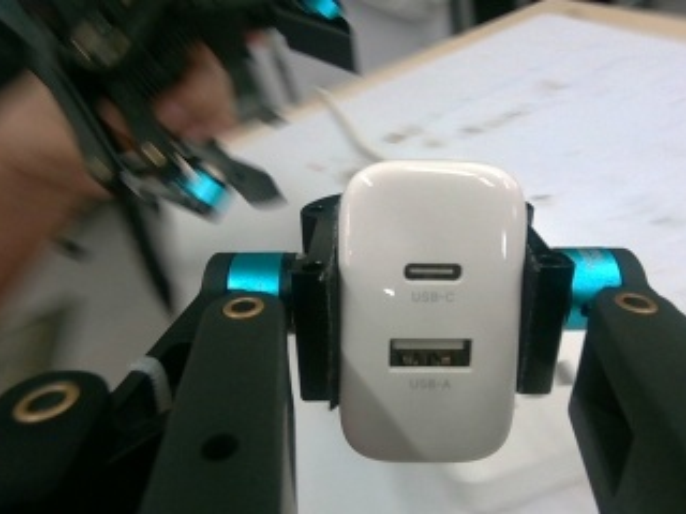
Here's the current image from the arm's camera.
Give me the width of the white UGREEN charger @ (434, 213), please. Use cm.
~3.5 cm

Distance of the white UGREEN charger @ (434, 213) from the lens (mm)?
~90 mm

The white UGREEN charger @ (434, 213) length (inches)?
~2.4 in

